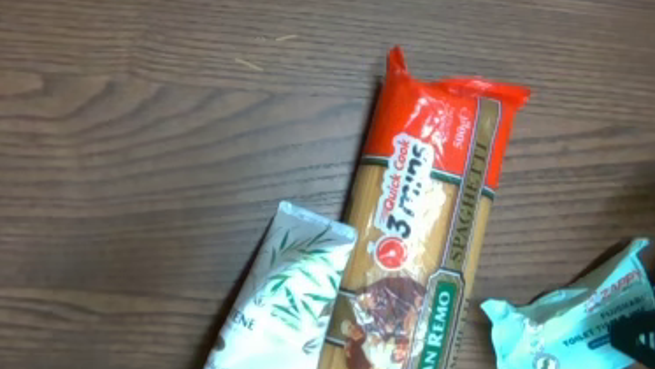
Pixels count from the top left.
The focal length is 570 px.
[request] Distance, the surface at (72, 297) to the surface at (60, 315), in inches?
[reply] About 0.5 in.
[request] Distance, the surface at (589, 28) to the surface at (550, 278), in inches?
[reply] About 6.7 in.
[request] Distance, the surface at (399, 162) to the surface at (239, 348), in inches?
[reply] About 5.2 in.
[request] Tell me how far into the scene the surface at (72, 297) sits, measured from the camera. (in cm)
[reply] About 32.2 cm.
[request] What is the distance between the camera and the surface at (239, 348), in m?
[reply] About 0.286 m.
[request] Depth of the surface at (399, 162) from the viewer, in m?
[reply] About 0.319 m.
